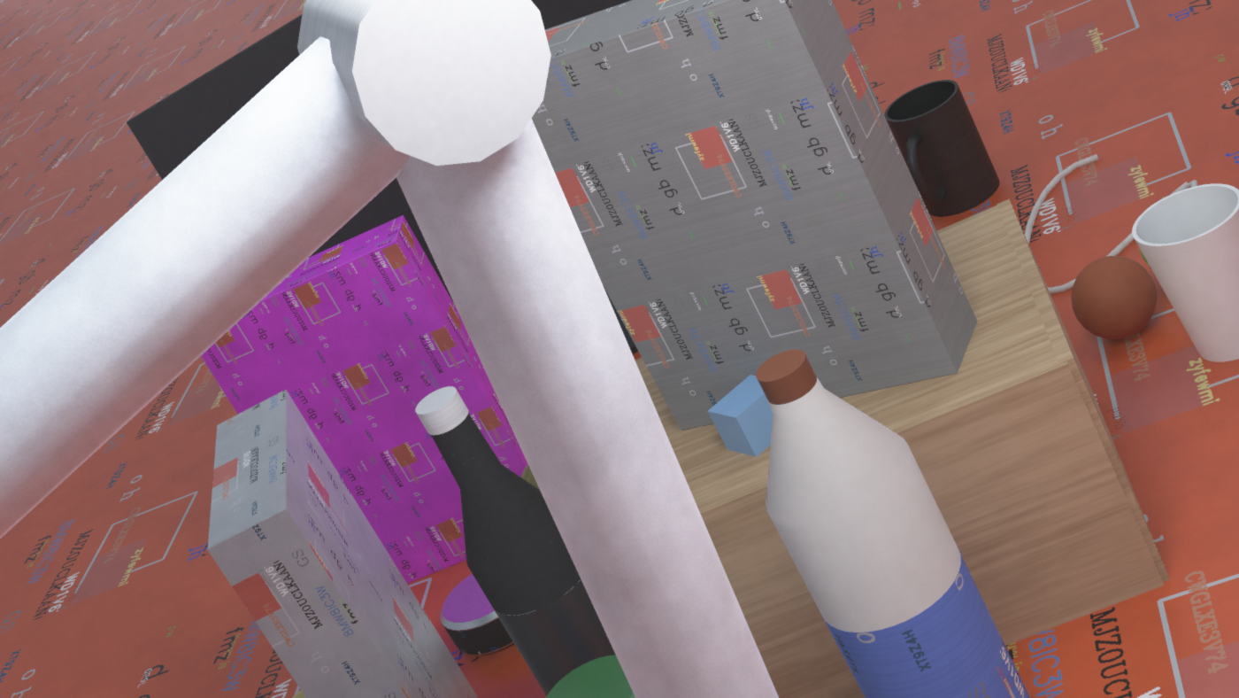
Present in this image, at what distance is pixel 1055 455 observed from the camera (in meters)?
1.312

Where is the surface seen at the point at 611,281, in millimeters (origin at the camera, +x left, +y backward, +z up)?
(5, -1389, 45)

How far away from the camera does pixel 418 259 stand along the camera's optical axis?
1.727 metres

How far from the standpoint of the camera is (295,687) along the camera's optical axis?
5.815 feet

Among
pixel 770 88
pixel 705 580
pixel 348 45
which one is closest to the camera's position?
pixel 348 45

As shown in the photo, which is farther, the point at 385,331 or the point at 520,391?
the point at 385,331

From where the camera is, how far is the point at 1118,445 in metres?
1.513

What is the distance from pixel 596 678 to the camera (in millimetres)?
1320

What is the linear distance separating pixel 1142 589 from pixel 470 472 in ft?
1.453

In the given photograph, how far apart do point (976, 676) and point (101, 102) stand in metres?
3.354

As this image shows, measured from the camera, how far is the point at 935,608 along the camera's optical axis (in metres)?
1.177

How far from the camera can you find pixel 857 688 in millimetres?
1393

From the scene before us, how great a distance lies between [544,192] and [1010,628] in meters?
0.608

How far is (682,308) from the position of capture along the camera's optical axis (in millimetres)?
1381

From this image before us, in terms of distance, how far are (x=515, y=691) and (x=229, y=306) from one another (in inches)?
31.18

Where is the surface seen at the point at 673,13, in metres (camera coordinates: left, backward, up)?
(-0.033, -1.265, 0.203)

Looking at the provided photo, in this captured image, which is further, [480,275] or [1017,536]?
[1017,536]
